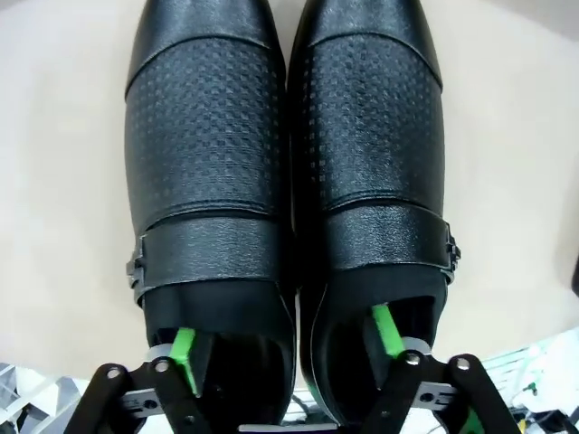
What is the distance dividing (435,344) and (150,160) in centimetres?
27.1

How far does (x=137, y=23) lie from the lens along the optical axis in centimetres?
14.8

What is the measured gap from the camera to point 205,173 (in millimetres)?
117

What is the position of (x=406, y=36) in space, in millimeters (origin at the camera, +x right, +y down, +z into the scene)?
(54, -85, 127)

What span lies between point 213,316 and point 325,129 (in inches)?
3.31

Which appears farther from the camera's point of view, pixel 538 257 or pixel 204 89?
pixel 538 257

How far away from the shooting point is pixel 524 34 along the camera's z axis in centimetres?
16.6

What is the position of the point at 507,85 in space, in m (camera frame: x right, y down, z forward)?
(0.154, -0.097, 0.181)

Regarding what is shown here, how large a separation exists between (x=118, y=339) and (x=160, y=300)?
16.1 cm

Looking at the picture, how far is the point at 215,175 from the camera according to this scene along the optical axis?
0.383ft

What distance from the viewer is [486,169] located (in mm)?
203

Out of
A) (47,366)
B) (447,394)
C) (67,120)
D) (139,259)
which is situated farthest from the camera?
(47,366)

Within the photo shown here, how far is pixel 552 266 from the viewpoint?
249 millimetres

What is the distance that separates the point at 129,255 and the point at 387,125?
0.175 m

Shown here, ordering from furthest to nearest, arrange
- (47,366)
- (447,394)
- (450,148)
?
(47,366) > (450,148) > (447,394)

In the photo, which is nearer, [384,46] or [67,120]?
[384,46]

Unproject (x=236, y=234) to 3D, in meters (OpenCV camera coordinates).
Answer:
(-0.018, 0.004, 0.113)

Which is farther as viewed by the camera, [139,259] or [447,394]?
[139,259]

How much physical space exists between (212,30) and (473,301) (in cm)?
27.6

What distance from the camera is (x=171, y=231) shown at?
0.113m

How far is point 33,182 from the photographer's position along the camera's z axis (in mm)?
173

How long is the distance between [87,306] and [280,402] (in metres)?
0.175

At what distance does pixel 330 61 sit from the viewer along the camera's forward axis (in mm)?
128
